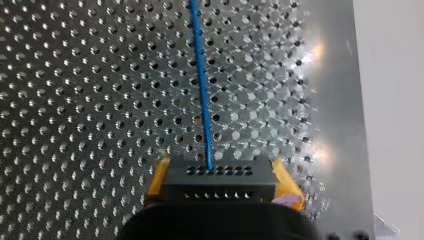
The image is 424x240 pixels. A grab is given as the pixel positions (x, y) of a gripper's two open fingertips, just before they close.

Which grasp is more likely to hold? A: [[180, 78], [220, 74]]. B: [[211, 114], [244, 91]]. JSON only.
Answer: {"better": "A", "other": "finger_hits_object"}

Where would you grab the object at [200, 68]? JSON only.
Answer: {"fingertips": [[187, 83], [215, 80]]}

